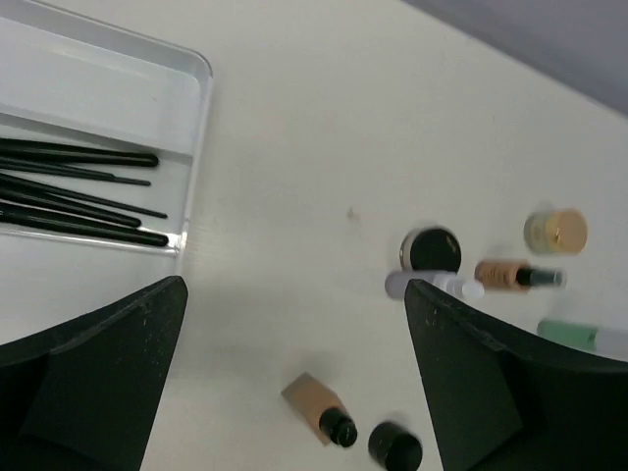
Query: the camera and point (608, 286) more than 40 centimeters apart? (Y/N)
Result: Y
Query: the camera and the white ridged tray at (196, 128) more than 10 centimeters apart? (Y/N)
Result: Y
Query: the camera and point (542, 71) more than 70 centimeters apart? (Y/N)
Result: N
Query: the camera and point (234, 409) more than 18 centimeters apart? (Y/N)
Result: Y
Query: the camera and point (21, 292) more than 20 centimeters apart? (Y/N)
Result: Y
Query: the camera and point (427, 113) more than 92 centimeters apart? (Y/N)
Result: N
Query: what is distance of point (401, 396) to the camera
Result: 40.9 centimeters.
